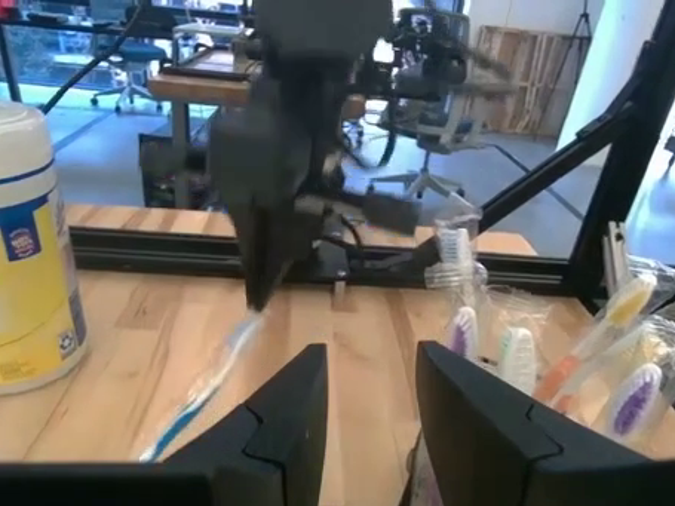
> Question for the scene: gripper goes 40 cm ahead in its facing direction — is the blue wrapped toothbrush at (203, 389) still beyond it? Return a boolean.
False
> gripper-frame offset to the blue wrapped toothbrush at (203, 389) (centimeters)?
Left: 12.2 cm; down: 18.2 cm; forward: 25.8 cm
